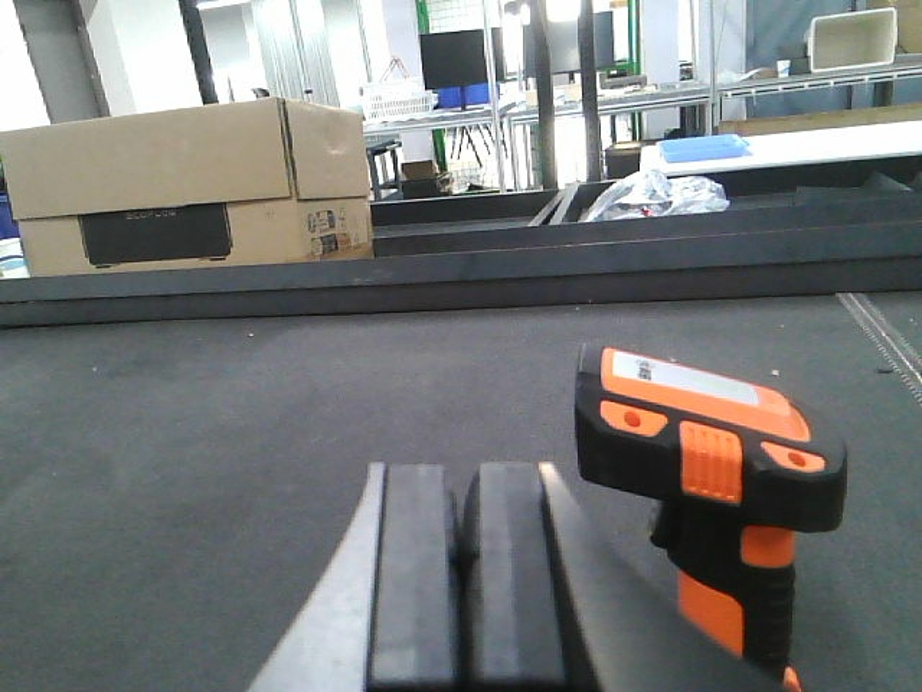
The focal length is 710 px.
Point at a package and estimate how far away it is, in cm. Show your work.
Pixel: (257, 180)
Edge pixels: (180, 110), (191, 267)
Size in the image = sqrt((191 - 180)^2 + (267 - 110)^2) = 157 px
Real size: about 22.2 cm
Distance = focal length * real size / size in the image = 710 * 22.2 / 157 = 100.4 cm
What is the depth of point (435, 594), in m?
0.088
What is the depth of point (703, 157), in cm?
205.2
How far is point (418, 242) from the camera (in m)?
1.253
